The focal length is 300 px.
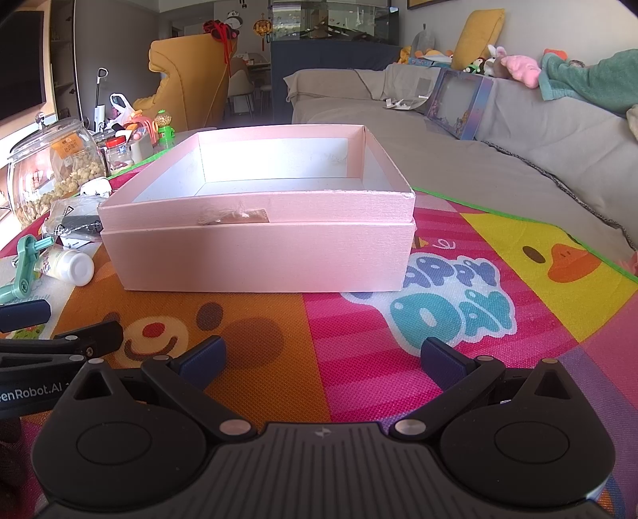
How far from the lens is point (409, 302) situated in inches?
7.17

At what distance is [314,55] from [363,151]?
198.2 centimetres

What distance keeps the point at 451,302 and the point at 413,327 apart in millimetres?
39

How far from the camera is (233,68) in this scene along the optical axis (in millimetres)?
2759

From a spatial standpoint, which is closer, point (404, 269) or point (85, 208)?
point (404, 269)

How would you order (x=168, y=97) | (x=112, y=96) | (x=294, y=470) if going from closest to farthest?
1. (x=294, y=470)
2. (x=112, y=96)
3. (x=168, y=97)

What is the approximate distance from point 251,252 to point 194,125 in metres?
2.096

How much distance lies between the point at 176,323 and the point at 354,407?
116 millimetres

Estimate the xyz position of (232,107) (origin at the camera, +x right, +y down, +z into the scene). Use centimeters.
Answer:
(-114.8, -205.8, 325.9)

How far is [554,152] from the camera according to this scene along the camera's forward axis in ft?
2.023

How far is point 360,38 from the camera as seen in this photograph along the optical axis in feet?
5.866

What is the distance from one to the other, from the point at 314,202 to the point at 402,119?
111.9cm

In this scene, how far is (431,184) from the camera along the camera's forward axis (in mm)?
479

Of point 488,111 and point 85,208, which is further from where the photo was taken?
point 488,111

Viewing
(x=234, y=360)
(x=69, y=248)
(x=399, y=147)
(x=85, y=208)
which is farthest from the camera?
(x=399, y=147)

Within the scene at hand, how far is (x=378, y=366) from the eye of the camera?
14.6cm

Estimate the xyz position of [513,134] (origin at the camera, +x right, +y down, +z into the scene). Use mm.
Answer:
(643, -455, 772)

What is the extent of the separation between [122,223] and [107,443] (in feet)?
0.502

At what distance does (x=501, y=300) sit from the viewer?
19.5 cm

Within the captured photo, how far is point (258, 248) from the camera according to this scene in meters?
0.166

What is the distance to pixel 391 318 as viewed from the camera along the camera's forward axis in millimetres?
172

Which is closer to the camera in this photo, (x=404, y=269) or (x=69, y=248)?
(x=404, y=269)

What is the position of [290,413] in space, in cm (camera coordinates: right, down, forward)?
(-1.5, 6.6, 12.5)
